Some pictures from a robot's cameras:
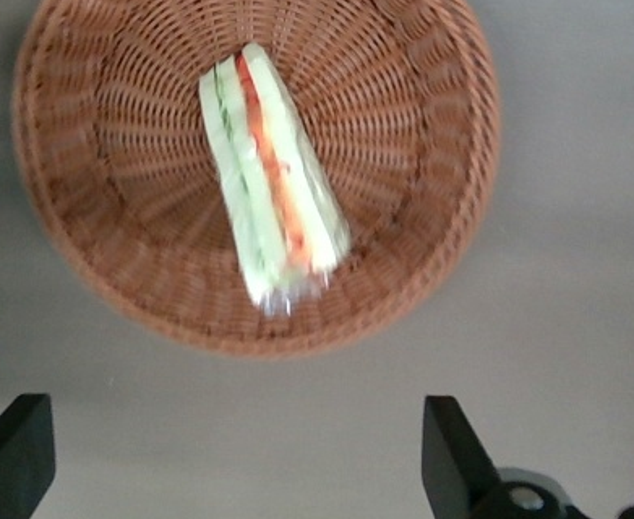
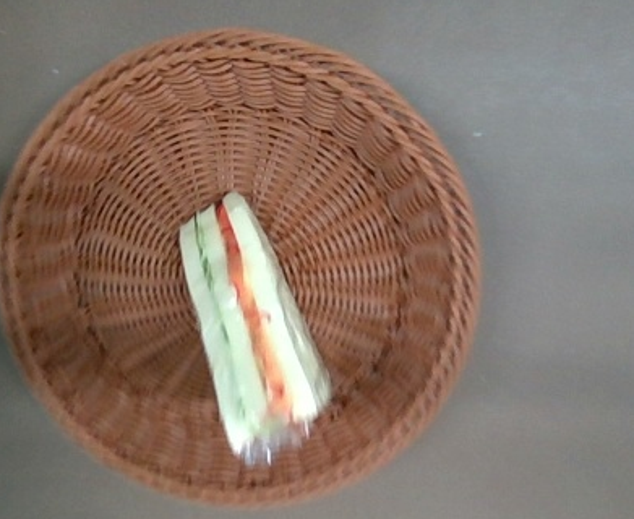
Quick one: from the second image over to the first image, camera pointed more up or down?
down
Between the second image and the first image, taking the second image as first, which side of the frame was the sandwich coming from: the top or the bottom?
the bottom
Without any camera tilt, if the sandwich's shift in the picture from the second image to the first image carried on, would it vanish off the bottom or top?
top
